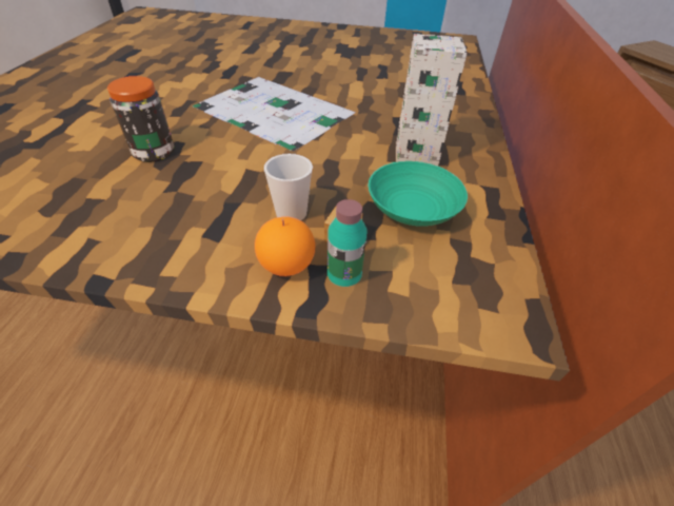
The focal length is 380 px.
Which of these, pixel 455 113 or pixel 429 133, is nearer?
pixel 429 133

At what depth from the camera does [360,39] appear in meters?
1.202

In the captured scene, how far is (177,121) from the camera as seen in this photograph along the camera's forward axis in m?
0.804

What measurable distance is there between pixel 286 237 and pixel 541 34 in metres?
0.846

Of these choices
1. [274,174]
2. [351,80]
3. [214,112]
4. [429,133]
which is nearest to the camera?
[274,174]

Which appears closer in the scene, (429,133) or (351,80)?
(429,133)

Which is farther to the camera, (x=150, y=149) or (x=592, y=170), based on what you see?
(x=150, y=149)

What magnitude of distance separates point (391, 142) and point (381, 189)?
18.1 cm

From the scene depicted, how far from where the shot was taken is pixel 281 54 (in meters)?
1.092

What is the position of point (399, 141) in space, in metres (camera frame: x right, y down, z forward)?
(0.112, -0.199, 0.689)

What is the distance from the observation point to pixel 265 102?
87.7 cm

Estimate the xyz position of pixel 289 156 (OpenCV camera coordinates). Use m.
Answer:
(-0.071, -0.144, 0.573)

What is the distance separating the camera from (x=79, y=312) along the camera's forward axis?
1539 mm

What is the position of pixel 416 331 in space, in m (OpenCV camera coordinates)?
(0.096, 0.095, 0.466)

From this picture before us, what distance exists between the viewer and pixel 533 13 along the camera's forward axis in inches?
38.56

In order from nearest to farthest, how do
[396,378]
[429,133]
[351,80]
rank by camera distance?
[429,133]
[351,80]
[396,378]

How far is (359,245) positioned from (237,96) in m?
0.617

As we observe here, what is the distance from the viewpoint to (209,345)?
1456 millimetres

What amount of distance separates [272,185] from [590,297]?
1.592 ft

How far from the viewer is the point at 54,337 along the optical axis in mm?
1457

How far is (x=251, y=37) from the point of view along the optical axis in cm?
118.3

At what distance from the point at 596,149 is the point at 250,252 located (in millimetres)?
551

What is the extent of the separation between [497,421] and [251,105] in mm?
882
